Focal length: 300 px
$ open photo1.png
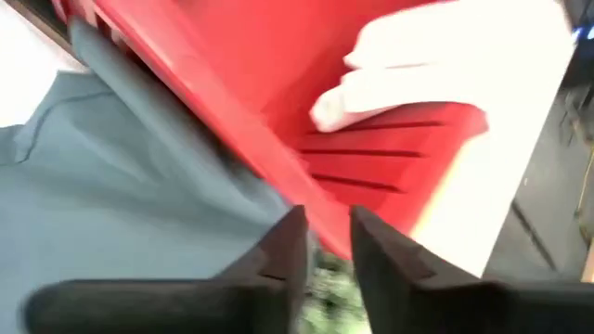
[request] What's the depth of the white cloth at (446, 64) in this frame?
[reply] about 24.4 centimeters
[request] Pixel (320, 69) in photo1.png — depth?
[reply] about 39.1 centimeters
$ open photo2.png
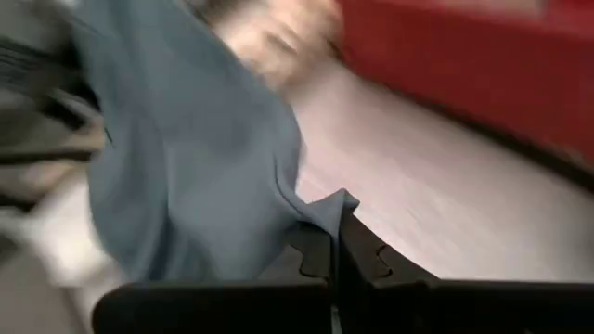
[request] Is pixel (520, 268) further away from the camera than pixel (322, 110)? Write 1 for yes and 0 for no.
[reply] 0
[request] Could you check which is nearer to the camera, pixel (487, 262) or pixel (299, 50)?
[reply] pixel (487, 262)
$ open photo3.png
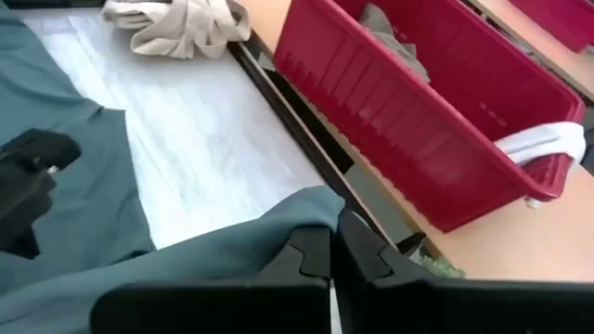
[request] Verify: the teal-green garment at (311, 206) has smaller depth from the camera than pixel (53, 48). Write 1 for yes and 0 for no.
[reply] 1
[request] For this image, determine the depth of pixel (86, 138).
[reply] about 43.4 centimeters
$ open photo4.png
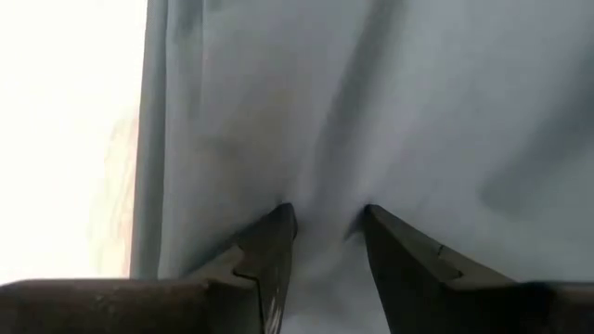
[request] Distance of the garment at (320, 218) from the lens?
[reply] about 10.7 centimeters
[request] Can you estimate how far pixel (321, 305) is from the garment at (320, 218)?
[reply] about 3.3 centimeters
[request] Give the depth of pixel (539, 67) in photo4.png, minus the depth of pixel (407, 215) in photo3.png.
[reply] -48.4 centimeters
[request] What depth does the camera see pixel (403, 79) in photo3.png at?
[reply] about 46.9 centimeters
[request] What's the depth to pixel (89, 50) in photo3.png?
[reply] about 55.0 centimeters
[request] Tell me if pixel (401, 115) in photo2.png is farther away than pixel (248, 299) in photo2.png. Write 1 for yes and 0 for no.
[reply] 1
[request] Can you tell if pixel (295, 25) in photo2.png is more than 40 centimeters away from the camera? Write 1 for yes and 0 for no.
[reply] 1
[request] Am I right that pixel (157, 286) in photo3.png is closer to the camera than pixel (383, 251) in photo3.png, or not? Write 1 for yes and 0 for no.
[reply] 1
